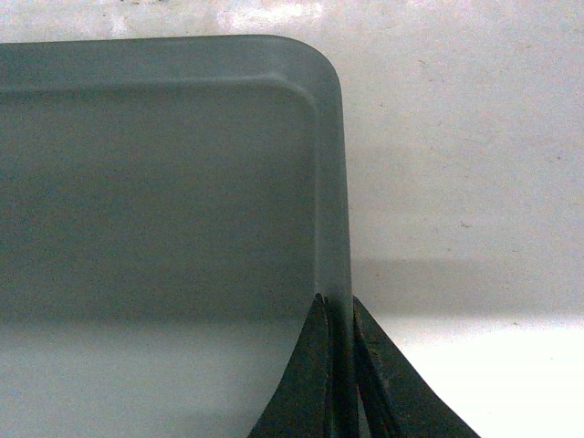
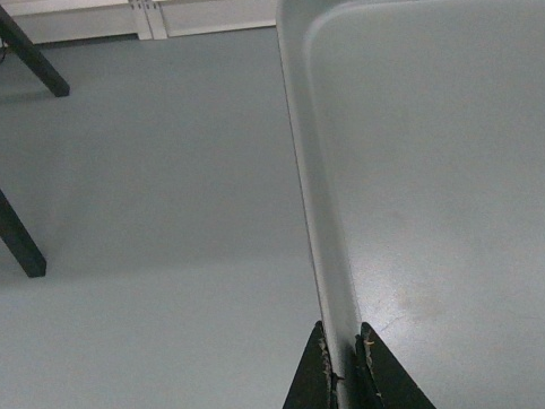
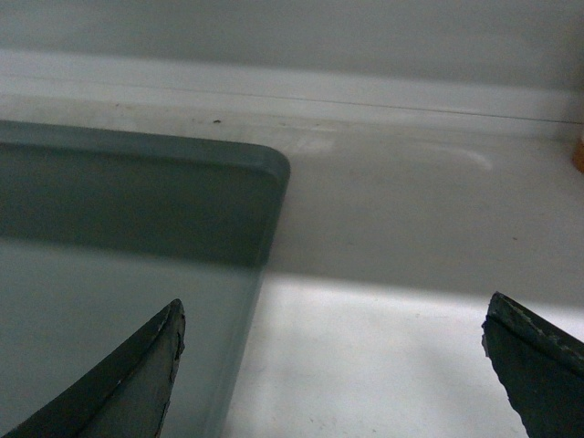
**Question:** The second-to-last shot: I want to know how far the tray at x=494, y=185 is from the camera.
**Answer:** 121 millimeters

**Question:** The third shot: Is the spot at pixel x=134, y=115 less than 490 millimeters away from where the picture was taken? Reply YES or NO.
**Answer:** YES

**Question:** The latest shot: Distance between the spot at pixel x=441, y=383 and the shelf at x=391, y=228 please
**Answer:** 111 millimeters

